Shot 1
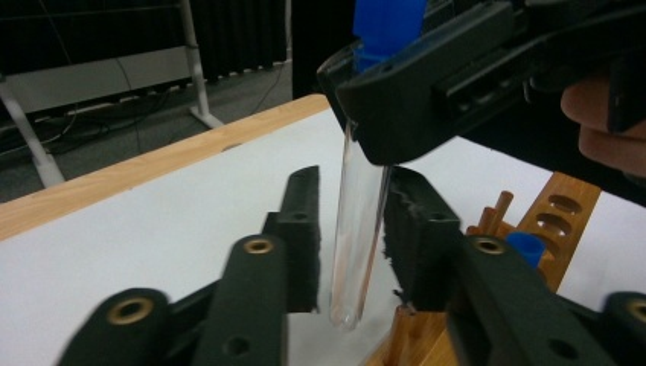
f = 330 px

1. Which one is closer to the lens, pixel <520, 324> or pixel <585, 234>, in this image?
pixel <520, 324>
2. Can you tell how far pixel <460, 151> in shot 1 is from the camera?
about 0.467 m
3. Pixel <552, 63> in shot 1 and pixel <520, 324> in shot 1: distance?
about 0.057 m
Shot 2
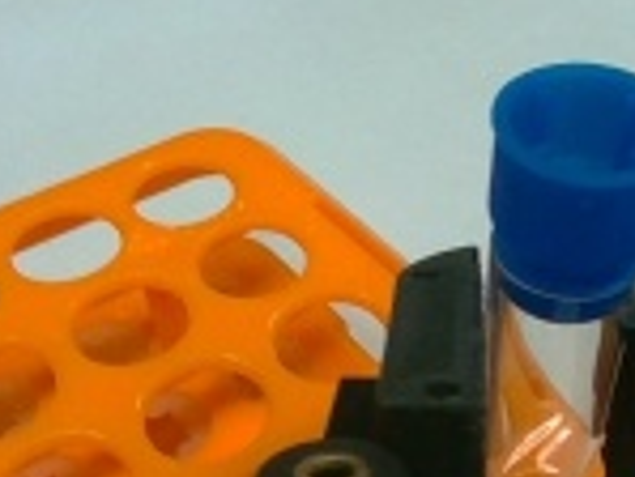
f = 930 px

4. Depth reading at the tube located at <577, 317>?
about 0.074 m
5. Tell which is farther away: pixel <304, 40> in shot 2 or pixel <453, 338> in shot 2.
pixel <304, 40> in shot 2
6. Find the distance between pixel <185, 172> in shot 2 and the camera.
about 0.183 m
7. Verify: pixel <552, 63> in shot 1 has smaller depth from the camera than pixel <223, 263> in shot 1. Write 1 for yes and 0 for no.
1
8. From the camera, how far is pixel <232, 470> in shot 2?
about 0.131 m
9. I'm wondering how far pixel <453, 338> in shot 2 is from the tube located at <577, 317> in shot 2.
about 0.013 m
